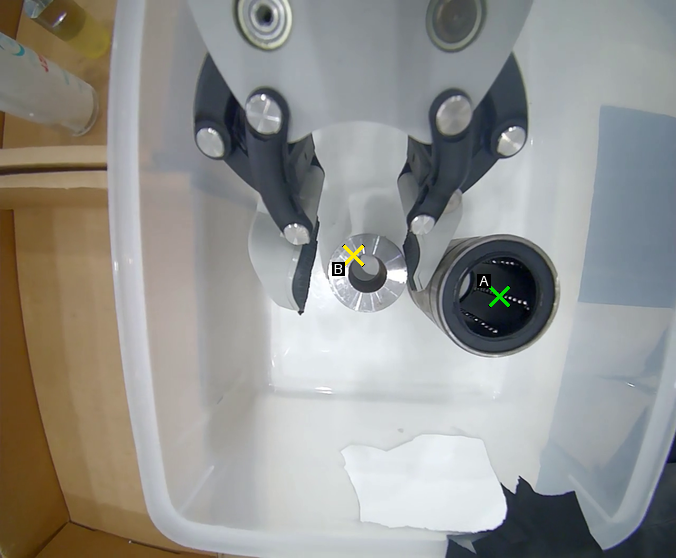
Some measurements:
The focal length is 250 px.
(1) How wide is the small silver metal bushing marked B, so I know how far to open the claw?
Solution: 3.8 cm
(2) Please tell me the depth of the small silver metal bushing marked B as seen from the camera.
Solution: 12.0 cm
